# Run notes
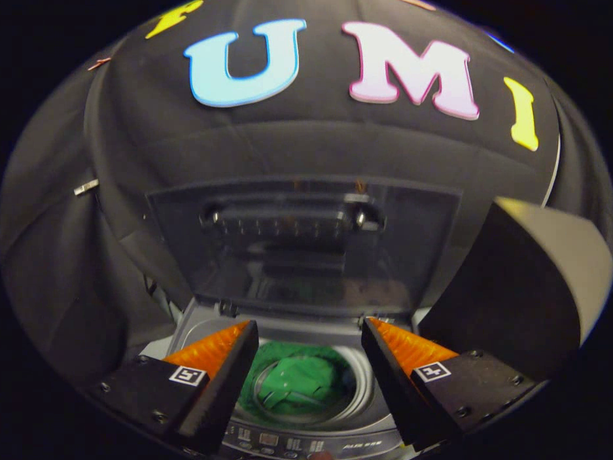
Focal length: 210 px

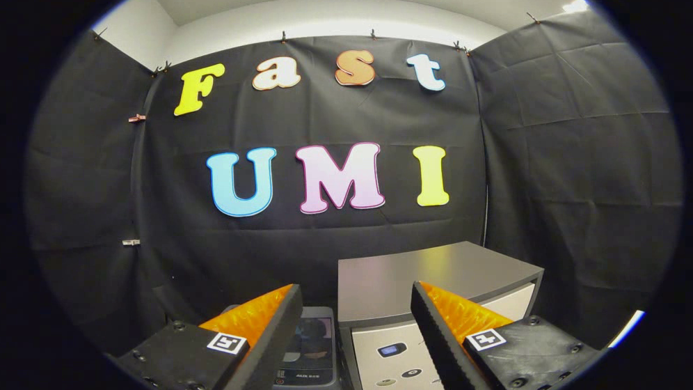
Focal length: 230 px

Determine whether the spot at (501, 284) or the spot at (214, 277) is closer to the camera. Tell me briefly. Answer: Going with the spot at (501, 284).
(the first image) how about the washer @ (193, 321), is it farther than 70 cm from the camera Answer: nope
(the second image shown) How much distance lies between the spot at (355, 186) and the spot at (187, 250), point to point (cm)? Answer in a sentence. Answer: My estimate is 84.4 cm.
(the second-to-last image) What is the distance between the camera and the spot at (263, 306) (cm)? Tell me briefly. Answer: Roughly 30.7 cm from the viewpoint.
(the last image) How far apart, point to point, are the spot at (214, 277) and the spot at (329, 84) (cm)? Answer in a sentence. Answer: That's roughly 114.4 cm.
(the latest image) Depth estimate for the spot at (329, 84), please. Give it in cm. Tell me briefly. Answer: 94.8 cm from the camera.
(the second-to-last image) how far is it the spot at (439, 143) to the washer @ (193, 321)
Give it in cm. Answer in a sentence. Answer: It's about 68.1 cm.
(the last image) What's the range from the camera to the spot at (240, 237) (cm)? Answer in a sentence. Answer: That's 87.3 cm.
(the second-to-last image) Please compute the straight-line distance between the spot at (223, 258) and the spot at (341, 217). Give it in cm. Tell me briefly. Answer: Somewhere around 16.1 cm.
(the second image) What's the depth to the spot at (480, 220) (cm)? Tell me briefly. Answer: Approximately 99.4 cm.
